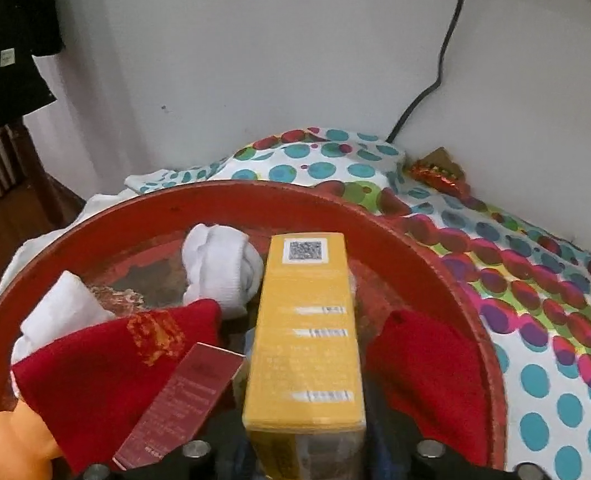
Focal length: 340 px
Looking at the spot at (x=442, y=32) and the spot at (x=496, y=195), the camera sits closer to the spot at (x=442, y=32).
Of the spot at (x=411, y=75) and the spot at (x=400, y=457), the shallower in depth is the spot at (x=400, y=457).
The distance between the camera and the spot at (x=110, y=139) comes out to 940 mm.
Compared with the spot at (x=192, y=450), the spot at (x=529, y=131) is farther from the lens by 314 mm.
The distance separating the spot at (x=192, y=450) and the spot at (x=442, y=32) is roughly 513 mm.
